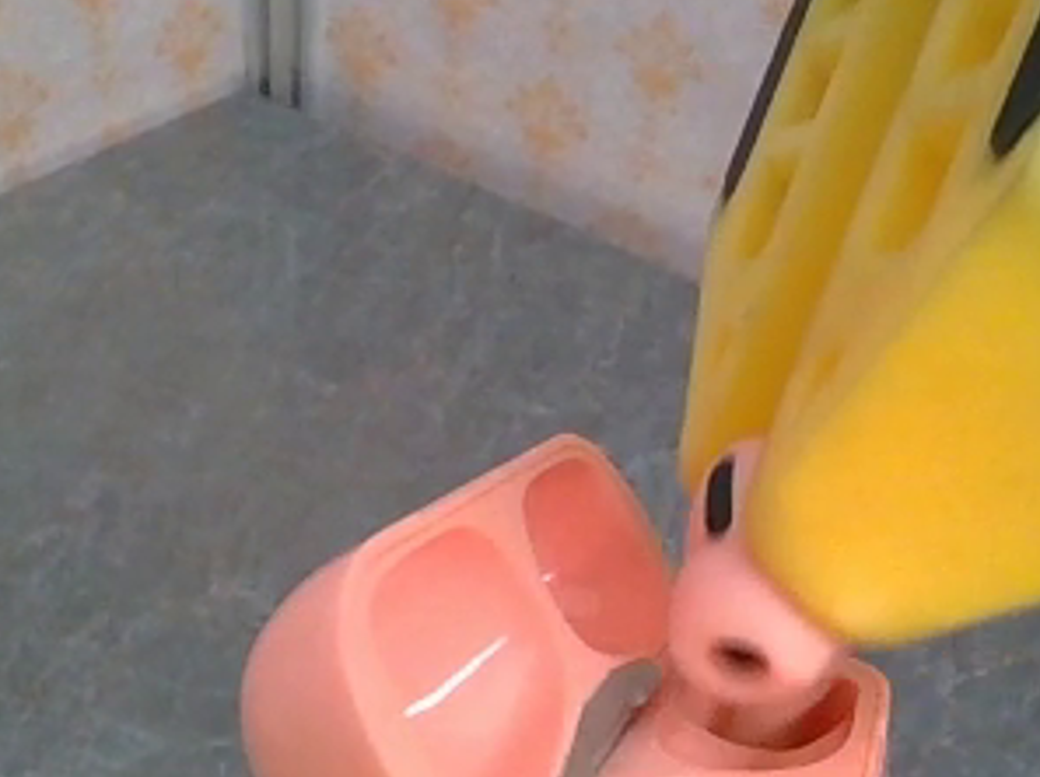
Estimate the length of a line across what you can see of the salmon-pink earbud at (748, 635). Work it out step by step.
True span ≈ 1.9 cm
Endpoints: (695, 507), (787, 726)
Apparent span = √((787 − 695)² + (726 − 507)²) = 238 px
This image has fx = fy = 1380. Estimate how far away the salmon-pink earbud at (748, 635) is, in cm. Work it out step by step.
Distance = focal length × true span ÷ apparent span = 1380 × 1.9 ÷ 238 = 11.0 cm
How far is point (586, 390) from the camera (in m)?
0.70
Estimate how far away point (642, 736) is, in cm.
10.4
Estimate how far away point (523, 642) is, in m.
0.10
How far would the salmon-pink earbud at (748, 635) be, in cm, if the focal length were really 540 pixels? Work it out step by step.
Distance = focal length × true span ÷ apparent span = 540 × 1.9 ÷ 238 = 4.3 cm
